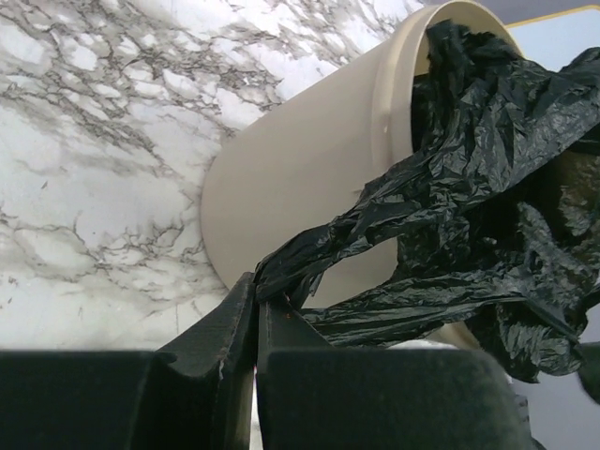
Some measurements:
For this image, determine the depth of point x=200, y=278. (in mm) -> 385
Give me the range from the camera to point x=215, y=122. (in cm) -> 41.9
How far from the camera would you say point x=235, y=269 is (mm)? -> 353
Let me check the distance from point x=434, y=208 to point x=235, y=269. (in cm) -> 25.5
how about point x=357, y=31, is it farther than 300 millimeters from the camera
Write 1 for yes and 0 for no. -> 1
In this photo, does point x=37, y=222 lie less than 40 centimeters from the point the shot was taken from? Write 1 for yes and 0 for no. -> 1
